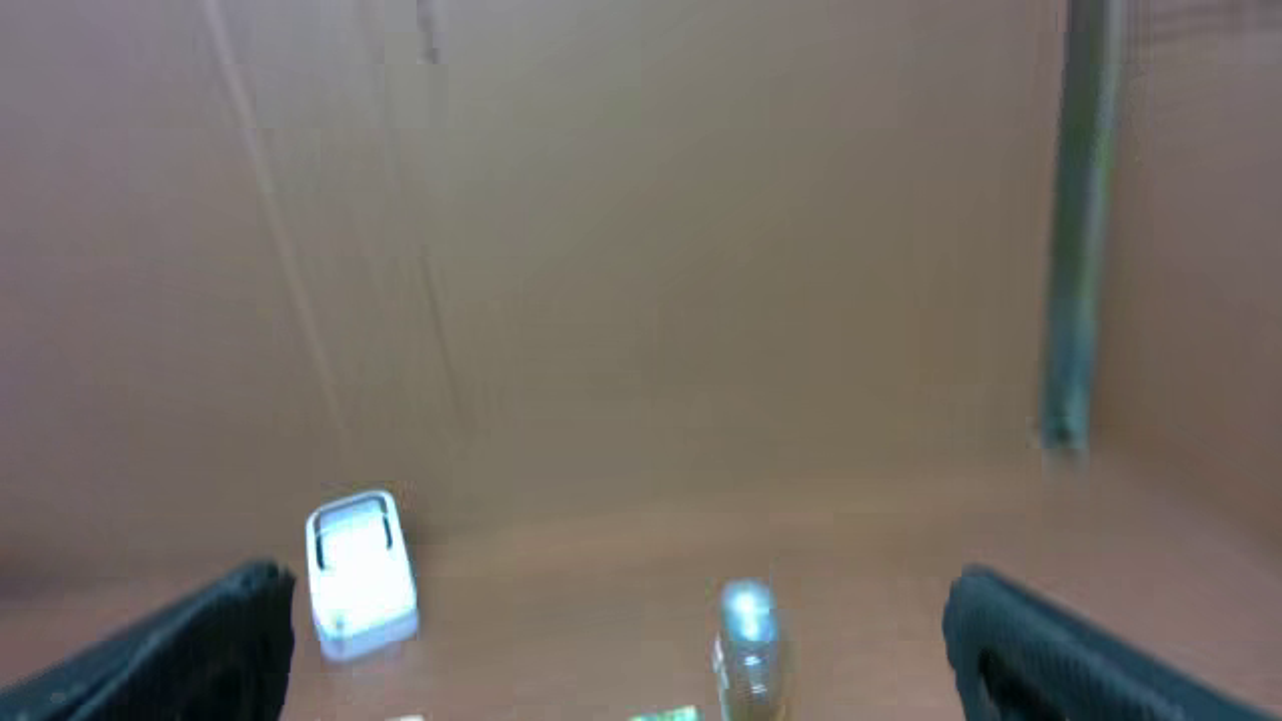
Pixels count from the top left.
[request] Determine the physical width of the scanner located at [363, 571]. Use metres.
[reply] 0.096 metres
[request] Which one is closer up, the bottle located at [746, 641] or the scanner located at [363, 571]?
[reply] the bottle
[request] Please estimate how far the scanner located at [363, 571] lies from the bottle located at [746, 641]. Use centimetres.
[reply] 43.6 centimetres
